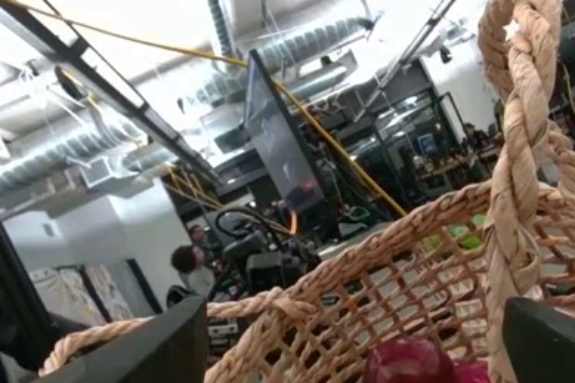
The lateral correction needed for the dark red apple seen at (408,382) is to the right.
The up/down offset of the dark red apple seen at (408,382) from the tool axis, in the gripper frame, is 16.9 centimeters down.
The z-distance from the camera to the dark red apple seen at (408,382) is 34.8 centimeters.
